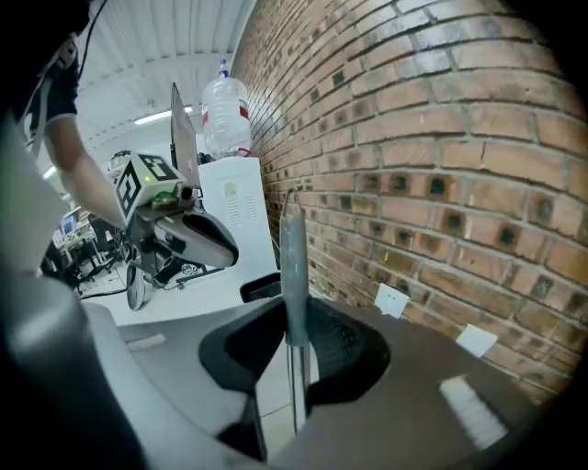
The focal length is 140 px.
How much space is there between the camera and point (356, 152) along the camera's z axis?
30.6 centimetres

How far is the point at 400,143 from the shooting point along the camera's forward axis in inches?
8.37

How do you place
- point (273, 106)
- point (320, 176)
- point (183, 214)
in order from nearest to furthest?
point (183, 214), point (320, 176), point (273, 106)

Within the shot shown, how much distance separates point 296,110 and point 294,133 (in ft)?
0.301

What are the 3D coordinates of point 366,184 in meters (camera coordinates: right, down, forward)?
(0.173, -0.120, 0.316)

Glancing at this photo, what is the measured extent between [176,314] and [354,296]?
117.4 centimetres

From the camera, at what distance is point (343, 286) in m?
0.502

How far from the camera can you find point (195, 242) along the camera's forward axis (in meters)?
0.135

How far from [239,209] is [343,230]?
0.470 metres

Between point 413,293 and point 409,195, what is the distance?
230mm

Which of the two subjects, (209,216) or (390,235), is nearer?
(209,216)

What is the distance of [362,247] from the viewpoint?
381 mm

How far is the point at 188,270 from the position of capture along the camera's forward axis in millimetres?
1157

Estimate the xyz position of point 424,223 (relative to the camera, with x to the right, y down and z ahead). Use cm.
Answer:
(25.5, -1.9, 22.2)

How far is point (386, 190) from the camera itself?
27.5cm

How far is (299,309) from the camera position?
103 mm

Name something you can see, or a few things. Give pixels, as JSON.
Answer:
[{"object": "broom", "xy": [294, 248]}]

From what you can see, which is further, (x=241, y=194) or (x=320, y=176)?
(x=241, y=194)
